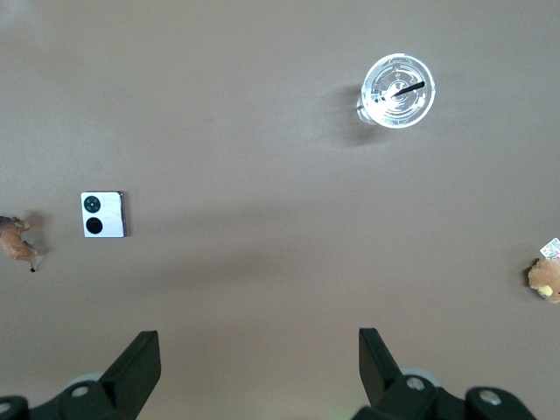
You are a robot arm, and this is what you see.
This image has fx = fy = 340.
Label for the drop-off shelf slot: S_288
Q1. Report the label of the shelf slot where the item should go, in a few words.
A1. Slot S_288

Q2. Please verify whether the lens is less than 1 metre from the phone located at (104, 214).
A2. yes

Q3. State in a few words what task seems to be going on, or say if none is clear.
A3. No clear task under way

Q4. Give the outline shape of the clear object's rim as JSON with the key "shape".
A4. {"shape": "circle"}

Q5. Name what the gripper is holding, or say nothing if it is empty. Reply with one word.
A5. Nothing

